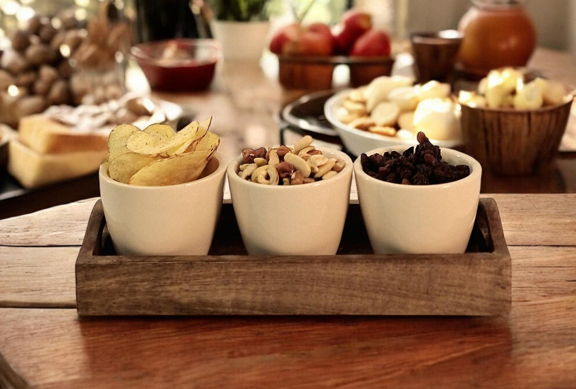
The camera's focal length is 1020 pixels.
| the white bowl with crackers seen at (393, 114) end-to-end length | 15.7 cm |
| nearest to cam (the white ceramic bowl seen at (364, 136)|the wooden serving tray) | the wooden serving tray |
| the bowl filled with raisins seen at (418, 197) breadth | 8.9 cm |
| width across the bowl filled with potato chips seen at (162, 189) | 9.1 cm |
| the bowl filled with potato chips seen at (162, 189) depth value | 73.3 cm |
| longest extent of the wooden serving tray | 31.0 cm |
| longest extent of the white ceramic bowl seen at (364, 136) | 16.3 cm |
